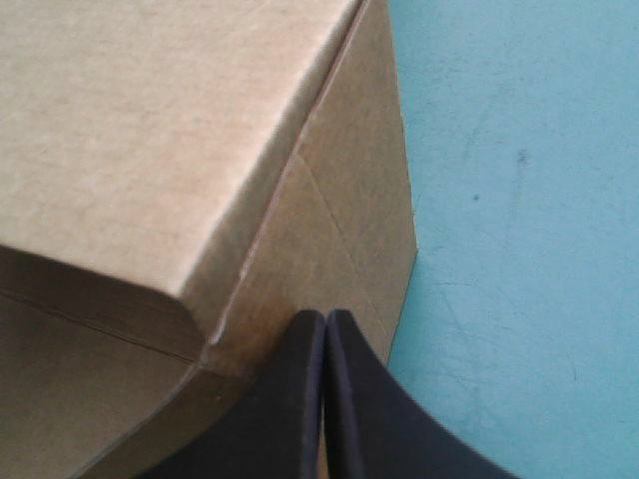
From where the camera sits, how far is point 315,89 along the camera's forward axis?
100 millimetres

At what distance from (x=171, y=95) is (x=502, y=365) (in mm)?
210

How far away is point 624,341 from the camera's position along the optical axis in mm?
237

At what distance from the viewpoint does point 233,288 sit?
0.09 meters

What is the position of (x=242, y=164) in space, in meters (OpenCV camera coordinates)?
(-0.013, -0.009, 0.087)

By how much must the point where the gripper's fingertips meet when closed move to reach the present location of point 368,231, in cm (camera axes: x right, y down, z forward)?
(1.6, -2.7, 4.6)

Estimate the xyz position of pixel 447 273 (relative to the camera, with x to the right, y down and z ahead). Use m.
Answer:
(0.070, 0.031, 0.268)

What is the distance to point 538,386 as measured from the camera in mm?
235

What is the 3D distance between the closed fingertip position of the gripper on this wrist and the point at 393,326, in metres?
0.14

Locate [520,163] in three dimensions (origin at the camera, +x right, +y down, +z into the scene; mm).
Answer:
(117, -31, 288)

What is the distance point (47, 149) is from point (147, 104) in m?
0.02

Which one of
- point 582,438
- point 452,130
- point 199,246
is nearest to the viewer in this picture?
point 199,246

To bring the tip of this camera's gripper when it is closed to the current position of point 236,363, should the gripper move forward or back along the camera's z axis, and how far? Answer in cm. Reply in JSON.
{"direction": "back", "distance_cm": 2.6}

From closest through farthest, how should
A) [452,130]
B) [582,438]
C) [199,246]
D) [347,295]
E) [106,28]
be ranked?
[199,246]
[106,28]
[347,295]
[582,438]
[452,130]

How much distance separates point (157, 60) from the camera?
0.11 metres

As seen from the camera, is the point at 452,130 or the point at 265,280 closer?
the point at 265,280

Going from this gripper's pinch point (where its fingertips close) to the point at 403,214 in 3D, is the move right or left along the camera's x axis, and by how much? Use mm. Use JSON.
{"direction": "right", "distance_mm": 37}

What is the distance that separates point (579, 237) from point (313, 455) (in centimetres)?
24.2

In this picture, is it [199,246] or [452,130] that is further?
[452,130]

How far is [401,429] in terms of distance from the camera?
7.1 cm

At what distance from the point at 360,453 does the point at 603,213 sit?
0.25 m

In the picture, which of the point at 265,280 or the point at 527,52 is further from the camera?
the point at 527,52

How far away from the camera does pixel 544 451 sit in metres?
0.22

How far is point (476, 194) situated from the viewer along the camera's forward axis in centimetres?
28.5

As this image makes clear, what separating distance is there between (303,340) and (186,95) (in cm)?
5.4

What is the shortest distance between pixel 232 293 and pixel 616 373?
219 millimetres

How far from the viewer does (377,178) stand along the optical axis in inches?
6.42
